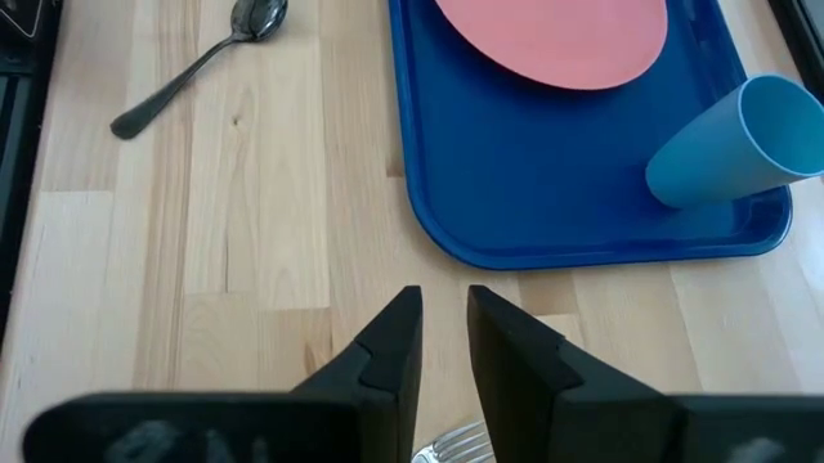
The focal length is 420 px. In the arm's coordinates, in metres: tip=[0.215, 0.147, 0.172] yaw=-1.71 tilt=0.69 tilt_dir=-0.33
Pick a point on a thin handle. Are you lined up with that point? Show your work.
Thin handle: at (133, 121)
Going straight down, the gripper lands at: (385, 344)
Error right in the image ≈ -0.189 m
Error up in the image ≈ 0.155 m
Image right, in the arm's axes = (cos(yaw), sin(yaw)) = (cos(-1.71), sin(-1.71)) = (-0.139, -0.990)
Image up, in the arm's axes = (-sin(yaw), cos(yaw)) = (0.990, -0.139)
Move = error right · image right + error up · image up = -0.189 · (-0.139, -0.990) + 0.155 · (0.990, -0.139) = (0.180, 0.166) m
Goal = tip + move = (0.215, 0.147) + (0.180, 0.166) = (0.395, 0.313) m
Length of the move = √(0.180² + 0.166²) = 0.245 m
Lined up (within 0.02 m)? 0.245 ≥ 0.02, so no
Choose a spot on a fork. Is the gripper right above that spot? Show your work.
Fork: at (461, 445)
Going straight down, the gripper lands at: (385, 344)
Error right in the image ≈ 0.054 m
Error up in the image ≈ -0.067 m
Image right, in the arm's axes = (cos(yaw), sin(yaw)) = (cos(-1.71), sin(-1.71)) = (-0.139, -0.990)
Image up, in the arm's axes = (-sin(yaw), cos(yaw)) = (0.990, -0.139)
Move = error right · image right + error up · image up = 0.054 · (-0.139, -0.990) + (-0.067) · (0.990, -0.139) = (-0.074, -0.044) m
Goal = tip + move = (0.215, 0.147) + (-0.074, -0.044) = (0.141, 0.103) m
Length of the move = √((-0.074)² + (-0.044)²) = 0.086 m
Lined up (within 0.02 m)? 0.086 ≥ 0.02, so no
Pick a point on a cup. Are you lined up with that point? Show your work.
Cup: at (748, 148)
Going straight down, the gripper lands at: (385, 344)
Error right in the image ≈ 0.234 m
Error up in the image ≈ 0.124 m
Image right, in the arm's axes = (cos(yaw), sin(yaw)) = (cos(-1.71), sin(-1.71)) = (-0.139, -0.990)
Image up, in the arm's axes = (-sin(yaw), cos(yaw)) = (0.990, -0.139)
Move = error right · image right + error up · image up = 0.234 · (-0.139, -0.990) + 0.124 · (0.990, -0.139) = (0.090, -0.249) m
Goal = tip + move = (0.215, 0.147) + (0.090, -0.249) = (0.305, -0.102) m
Length of the move = √(0.090² + (-0.249)²) = 0.265 m
Lined up (within 0.02 m)? 0.265 ≥ 0.02, so no
